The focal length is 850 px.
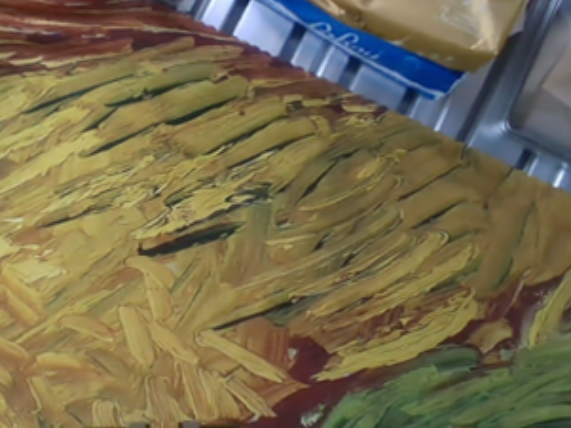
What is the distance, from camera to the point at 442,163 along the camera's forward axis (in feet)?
1.760

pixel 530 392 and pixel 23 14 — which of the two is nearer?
pixel 23 14

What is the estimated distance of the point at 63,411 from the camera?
50.0 centimetres

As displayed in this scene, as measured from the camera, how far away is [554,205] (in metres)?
0.544

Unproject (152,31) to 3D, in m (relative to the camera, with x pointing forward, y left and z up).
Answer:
(0.511, 0.080, 0.111)

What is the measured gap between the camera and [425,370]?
52.9 centimetres

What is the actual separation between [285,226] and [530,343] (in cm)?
16.2

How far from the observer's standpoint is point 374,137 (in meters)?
0.532

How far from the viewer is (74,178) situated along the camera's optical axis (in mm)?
507

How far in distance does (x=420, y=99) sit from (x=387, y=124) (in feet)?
0.085

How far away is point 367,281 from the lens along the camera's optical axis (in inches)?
20.76

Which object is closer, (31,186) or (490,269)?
(31,186)

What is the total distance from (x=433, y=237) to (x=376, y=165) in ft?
0.181

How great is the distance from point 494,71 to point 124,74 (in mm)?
227

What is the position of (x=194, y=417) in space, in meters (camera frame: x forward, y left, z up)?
(0.509, 0.054, -0.122)

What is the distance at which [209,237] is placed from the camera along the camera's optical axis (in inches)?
20.33

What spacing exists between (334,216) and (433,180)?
6.4 cm

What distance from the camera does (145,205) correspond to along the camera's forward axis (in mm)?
512

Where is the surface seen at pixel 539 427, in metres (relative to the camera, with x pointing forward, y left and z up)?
(0.537, -0.149, -0.127)

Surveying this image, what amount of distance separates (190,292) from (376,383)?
0.124 metres
